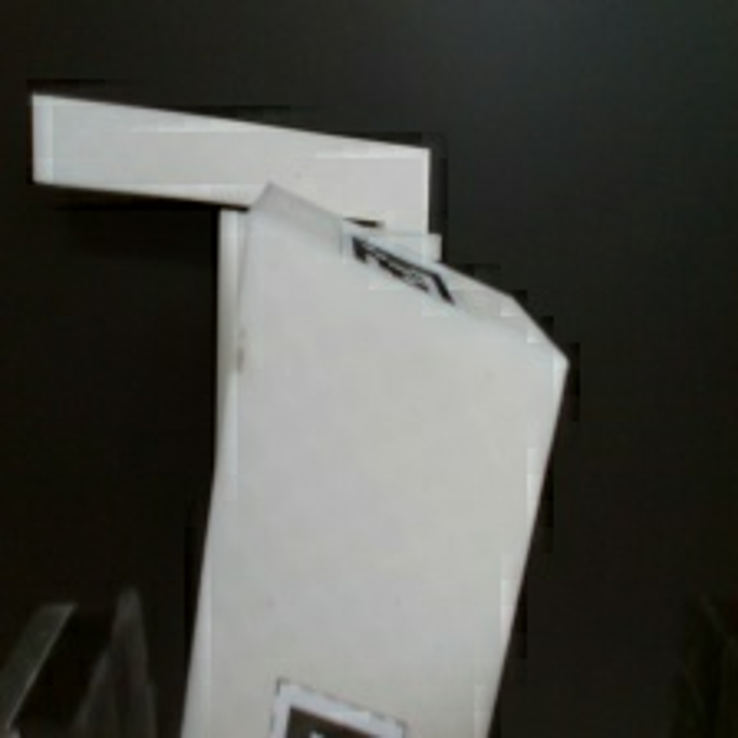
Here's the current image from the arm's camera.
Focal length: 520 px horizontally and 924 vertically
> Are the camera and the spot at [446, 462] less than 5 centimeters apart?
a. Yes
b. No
b.
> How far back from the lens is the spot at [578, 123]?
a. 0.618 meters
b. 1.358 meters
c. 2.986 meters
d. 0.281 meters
d.
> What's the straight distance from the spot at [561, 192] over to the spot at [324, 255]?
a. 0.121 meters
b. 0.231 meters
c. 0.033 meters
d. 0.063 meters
b.
